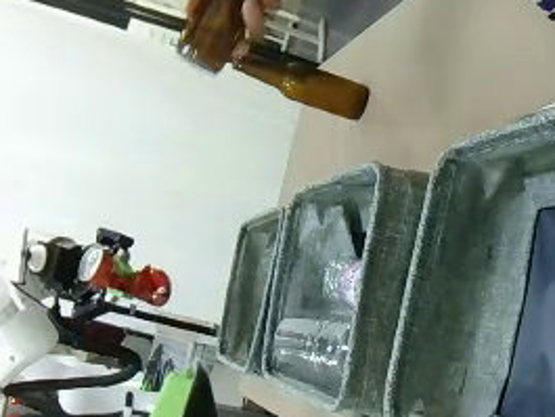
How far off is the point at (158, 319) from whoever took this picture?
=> 218.3 centimeters.
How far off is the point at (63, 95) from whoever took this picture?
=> 226.5 centimeters.
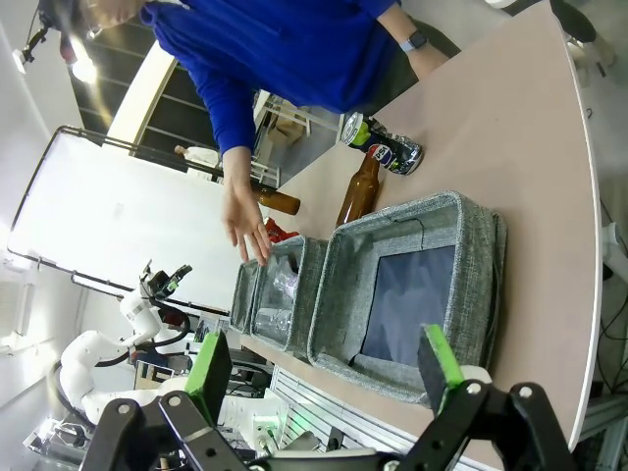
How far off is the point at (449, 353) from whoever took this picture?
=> 11.6 centimeters.
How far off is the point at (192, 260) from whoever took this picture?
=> 214.8 centimeters.
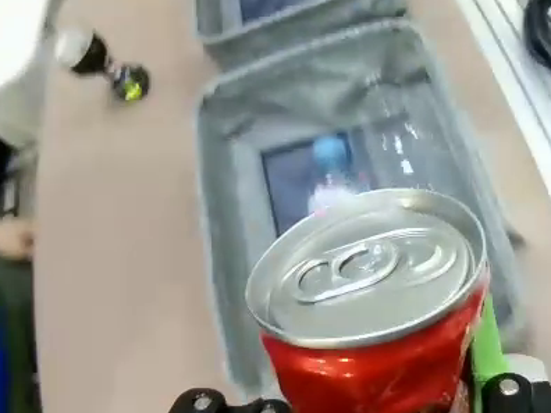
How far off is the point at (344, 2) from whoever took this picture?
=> 46.8 centimeters.
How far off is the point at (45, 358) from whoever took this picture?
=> 56.0 centimeters.
